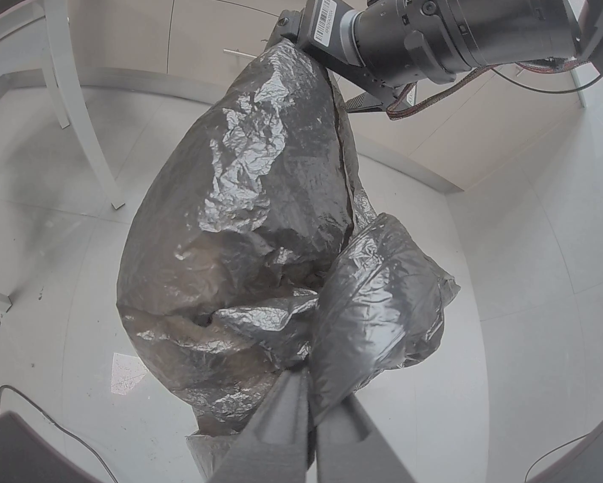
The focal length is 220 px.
Operator: Checking: how far is the point at (147, 136) from my camera right now in mm? A rough figure will do.
Robot: Somewhere near 490 millimetres.
Operator: Give the 3D distance separating the point at (168, 132) and the point at (147, 136). In mm, please. A rough figure will do.
Robot: Around 61 millimetres, point to point.
Operator: Which sits in front relative to the camera, the point at (449, 218) or the point at (114, 311)?
Robot: The point at (114, 311) sits closer.
